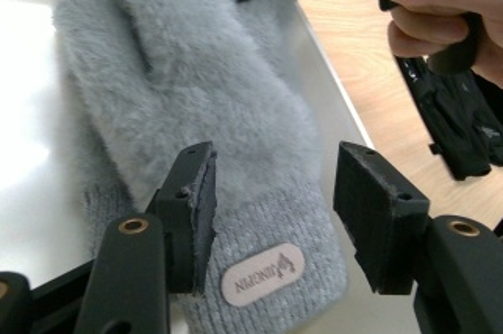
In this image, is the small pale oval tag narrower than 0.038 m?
yes
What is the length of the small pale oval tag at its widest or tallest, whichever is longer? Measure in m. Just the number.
0.039
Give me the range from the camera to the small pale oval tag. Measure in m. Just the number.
0.147
